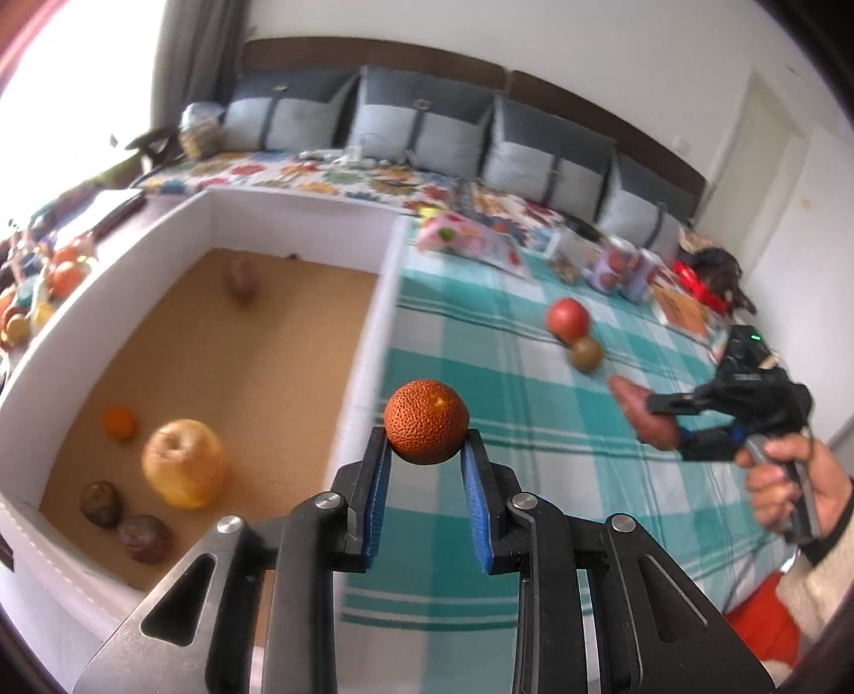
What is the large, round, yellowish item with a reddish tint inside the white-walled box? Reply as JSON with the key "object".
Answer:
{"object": "apple"}
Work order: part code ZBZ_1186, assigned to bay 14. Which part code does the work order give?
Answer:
The part code is ZBZ_1186.
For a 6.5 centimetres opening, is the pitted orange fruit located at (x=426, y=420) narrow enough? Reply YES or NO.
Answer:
YES
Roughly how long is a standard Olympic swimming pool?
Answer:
50 metres
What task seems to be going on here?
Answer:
Fruit and similar items are being moved between the table and a box using grippers.
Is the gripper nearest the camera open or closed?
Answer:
It is closed around an object, with the jaws held apart by it.
